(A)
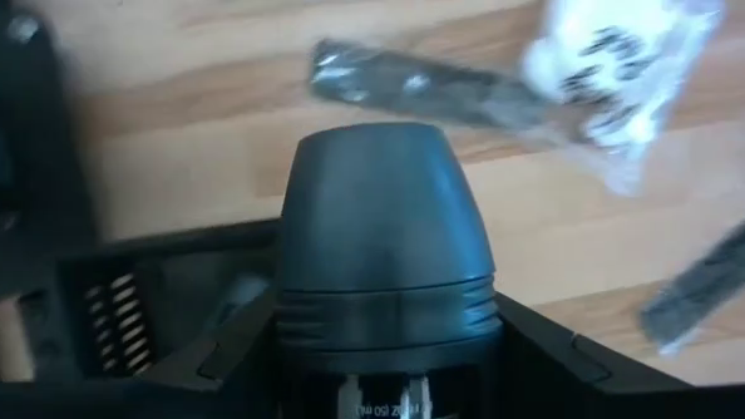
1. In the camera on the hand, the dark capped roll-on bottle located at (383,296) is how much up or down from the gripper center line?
2.0 centimetres up
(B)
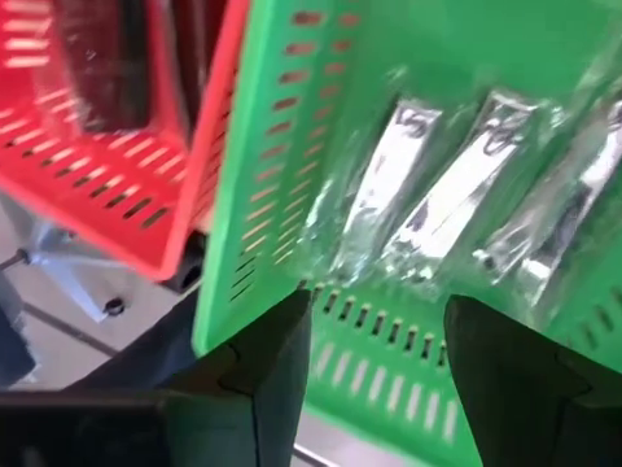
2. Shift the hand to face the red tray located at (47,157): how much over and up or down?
11.5 centimetres left, 3.0 centimetres up
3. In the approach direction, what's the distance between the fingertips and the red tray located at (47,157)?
5.2 centimetres
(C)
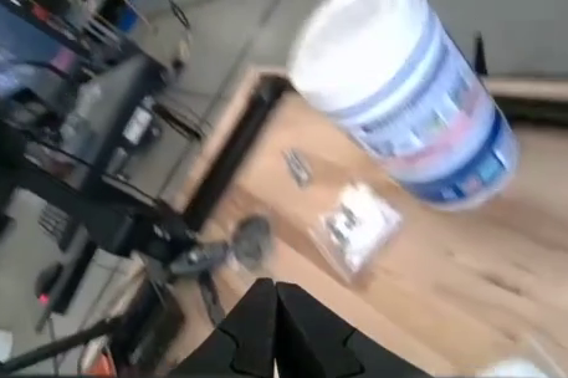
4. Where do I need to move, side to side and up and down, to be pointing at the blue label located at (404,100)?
10.9 centimetres right, 3.9 centimetres up
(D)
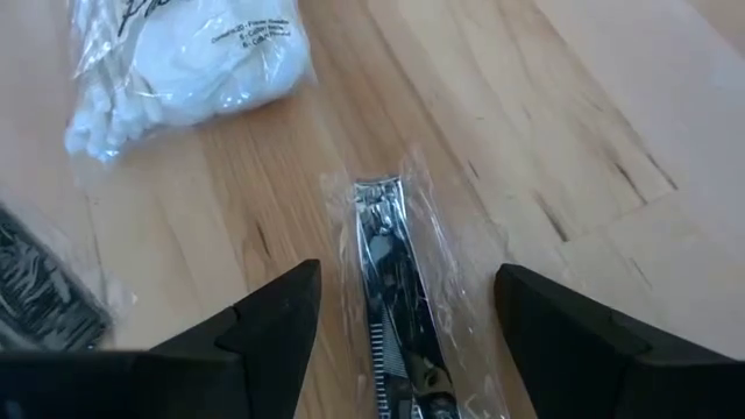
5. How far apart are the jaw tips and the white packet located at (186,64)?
8.9 centimetres
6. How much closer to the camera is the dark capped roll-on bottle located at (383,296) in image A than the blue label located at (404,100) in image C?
21.5 centimetres
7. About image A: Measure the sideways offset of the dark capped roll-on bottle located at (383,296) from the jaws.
0.4 centimetres left
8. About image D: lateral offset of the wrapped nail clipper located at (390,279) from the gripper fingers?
0.6 centimetres left
